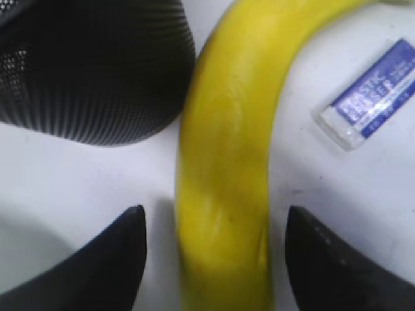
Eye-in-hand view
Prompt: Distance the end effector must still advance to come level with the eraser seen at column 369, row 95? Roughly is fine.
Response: 0.03 m

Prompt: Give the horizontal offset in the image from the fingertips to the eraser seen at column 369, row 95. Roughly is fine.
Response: right: 0.06 m

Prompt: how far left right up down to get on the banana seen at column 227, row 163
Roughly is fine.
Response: right: 0.00 m, up: 0.03 m

